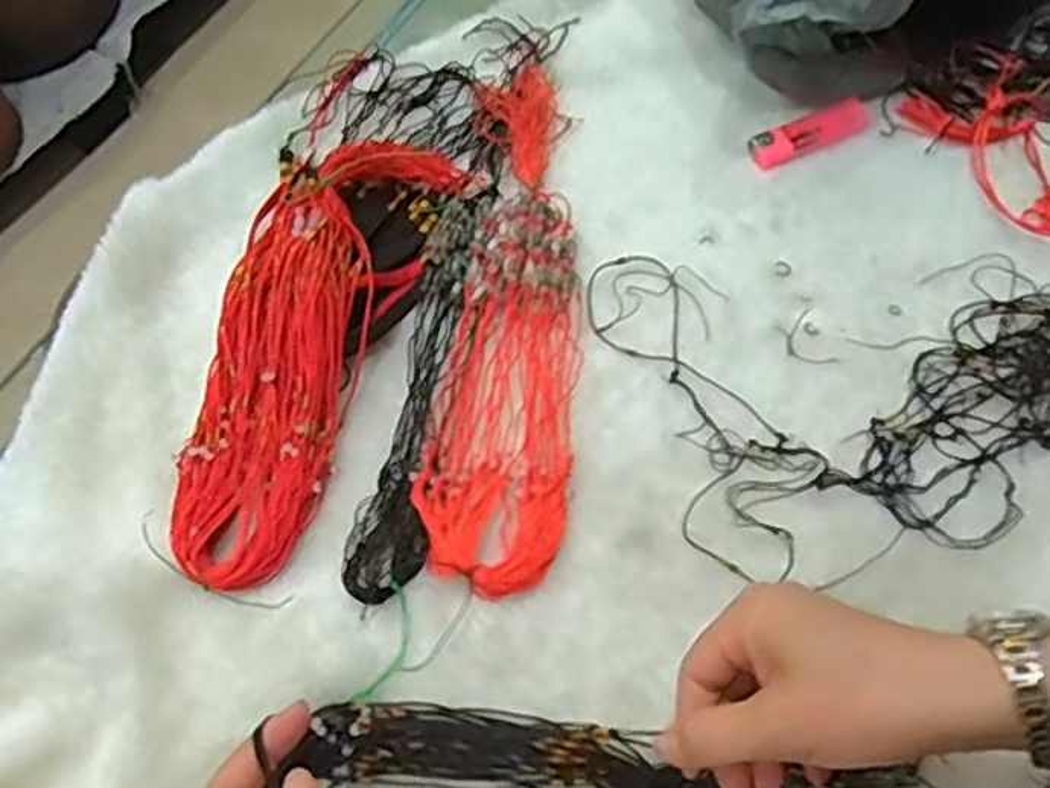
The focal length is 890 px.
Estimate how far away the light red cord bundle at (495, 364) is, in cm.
50.4
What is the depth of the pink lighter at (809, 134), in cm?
56.5
